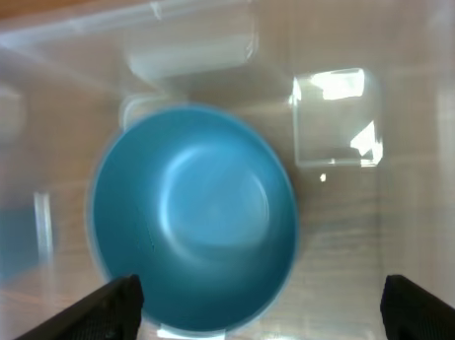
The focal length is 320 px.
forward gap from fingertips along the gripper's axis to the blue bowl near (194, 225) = 0.173 meters
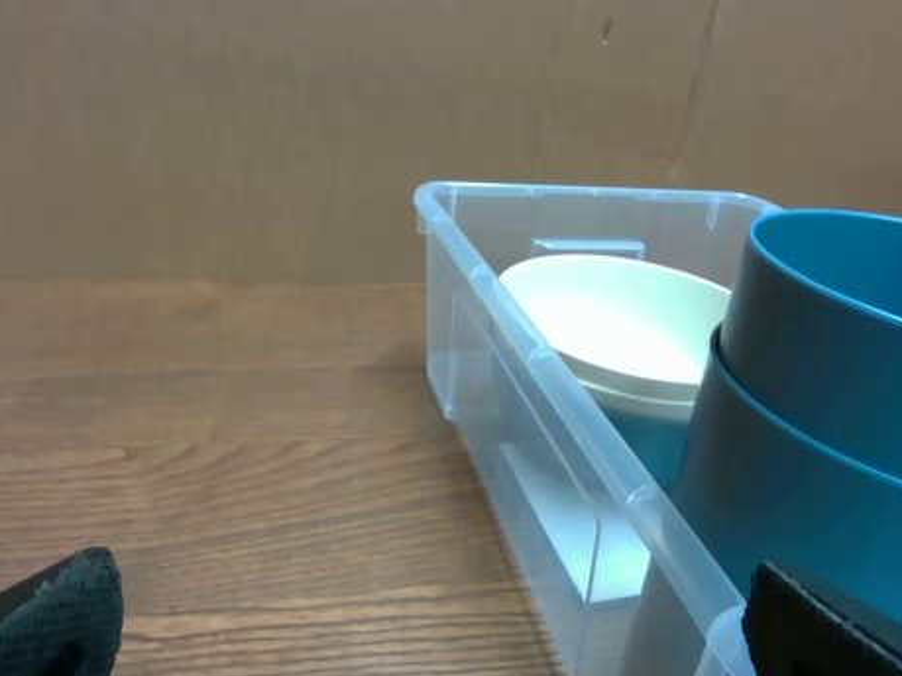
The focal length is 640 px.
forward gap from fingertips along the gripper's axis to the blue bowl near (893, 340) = 0.040 meters
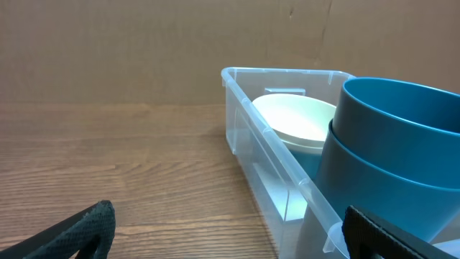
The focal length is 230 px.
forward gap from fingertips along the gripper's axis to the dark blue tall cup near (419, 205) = 0.029 meters
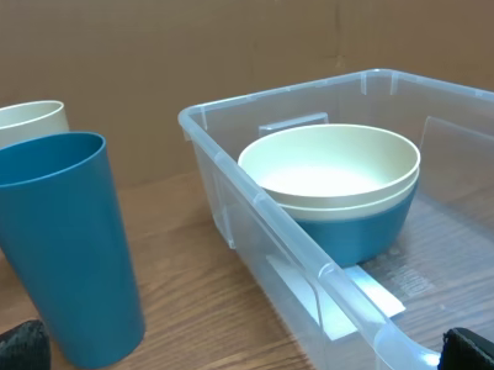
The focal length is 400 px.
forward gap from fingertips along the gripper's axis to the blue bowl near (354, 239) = 0.220 meters
